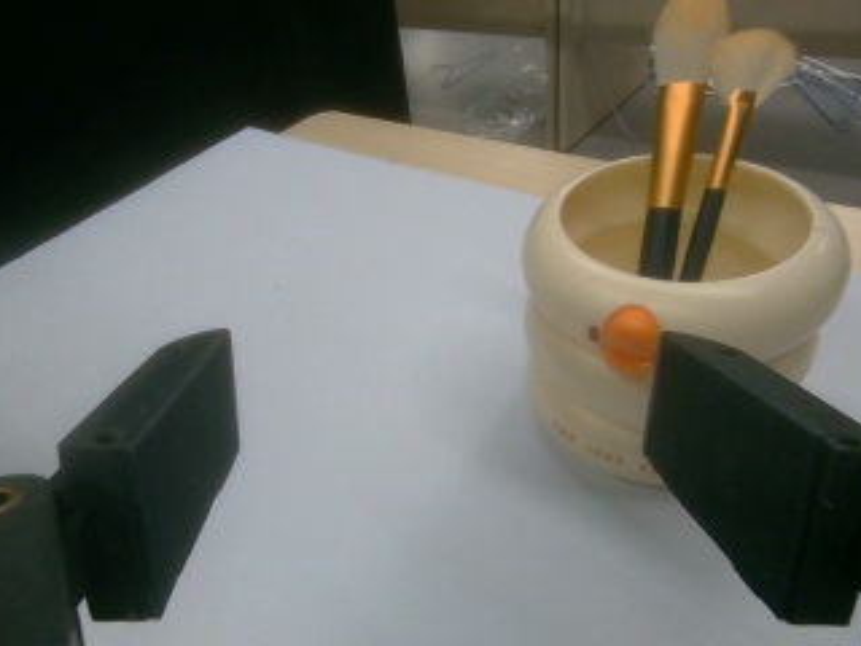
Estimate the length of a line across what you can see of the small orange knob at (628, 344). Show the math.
True size ≈ 1.8 cm
Edge pixels: (609, 361), (656, 321)
Size in pixels = sqrt((656 - 609)^2 + (361 - 321)^2) = 62 px
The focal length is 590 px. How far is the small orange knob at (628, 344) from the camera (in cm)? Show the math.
Depth = focal length * true size / size in pixels = 590 * 1.8 / 62 = 17.1 cm
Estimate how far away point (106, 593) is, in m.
0.069
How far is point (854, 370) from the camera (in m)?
0.254
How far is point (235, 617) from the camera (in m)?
0.222
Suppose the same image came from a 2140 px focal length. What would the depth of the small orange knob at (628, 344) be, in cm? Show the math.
Depth = focal length * true size / size in pixels = 2140 * 1.8 / 62 = 62.1 cm
